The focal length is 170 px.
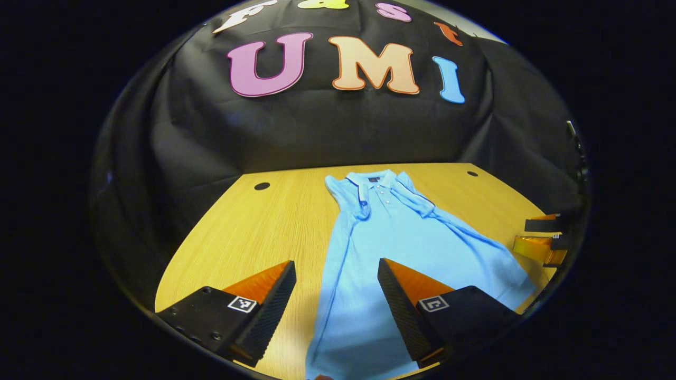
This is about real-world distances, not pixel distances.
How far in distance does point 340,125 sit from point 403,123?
0.789 ft

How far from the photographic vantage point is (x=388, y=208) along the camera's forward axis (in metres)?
0.359

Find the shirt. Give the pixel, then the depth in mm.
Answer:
[393, 237], 279 mm

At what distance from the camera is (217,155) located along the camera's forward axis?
1.679 feet

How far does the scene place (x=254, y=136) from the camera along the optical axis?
0.511 m

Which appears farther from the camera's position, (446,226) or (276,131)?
(276,131)

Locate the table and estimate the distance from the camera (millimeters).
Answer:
[248, 232], 307 millimeters

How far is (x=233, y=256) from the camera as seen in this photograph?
24.7 centimetres

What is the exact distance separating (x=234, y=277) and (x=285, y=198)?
10.52 inches

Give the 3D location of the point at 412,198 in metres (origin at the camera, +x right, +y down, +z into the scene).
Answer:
(0.173, 0.013, 0.368)

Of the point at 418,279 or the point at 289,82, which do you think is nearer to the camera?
the point at 418,279

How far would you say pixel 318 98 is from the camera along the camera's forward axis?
0.472 metres

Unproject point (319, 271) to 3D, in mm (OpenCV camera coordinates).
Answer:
(-28, 134, 230)

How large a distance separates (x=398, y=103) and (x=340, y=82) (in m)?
0.225

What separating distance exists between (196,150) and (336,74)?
1.983 ft

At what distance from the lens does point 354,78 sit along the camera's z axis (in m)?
0.441

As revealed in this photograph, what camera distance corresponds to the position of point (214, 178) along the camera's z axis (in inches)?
21.40

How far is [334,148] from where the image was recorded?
0.594m

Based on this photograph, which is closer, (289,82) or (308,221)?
(308,221)
